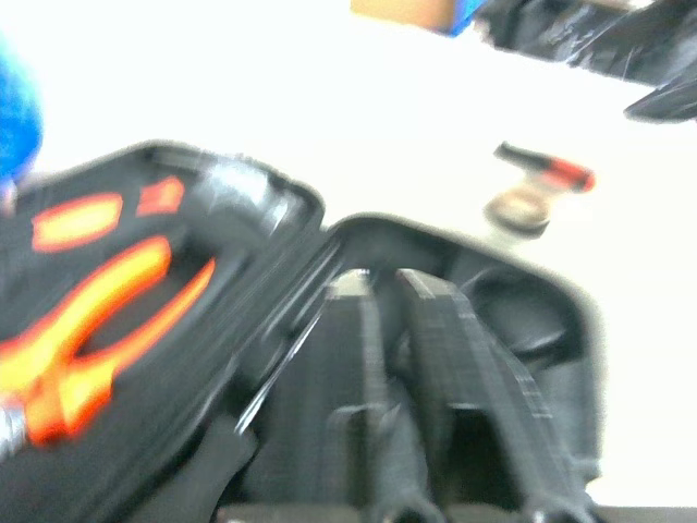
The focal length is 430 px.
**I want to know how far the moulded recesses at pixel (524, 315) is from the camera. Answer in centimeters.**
~19.8 centimeters

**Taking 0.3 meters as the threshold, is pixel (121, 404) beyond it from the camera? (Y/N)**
N

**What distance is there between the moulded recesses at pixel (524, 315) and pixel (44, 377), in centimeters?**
~19.5 centimeters

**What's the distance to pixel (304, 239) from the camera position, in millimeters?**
~219 millimeters

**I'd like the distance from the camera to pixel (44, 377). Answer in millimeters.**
~147 millimeters

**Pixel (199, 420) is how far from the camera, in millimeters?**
~144 millimeters

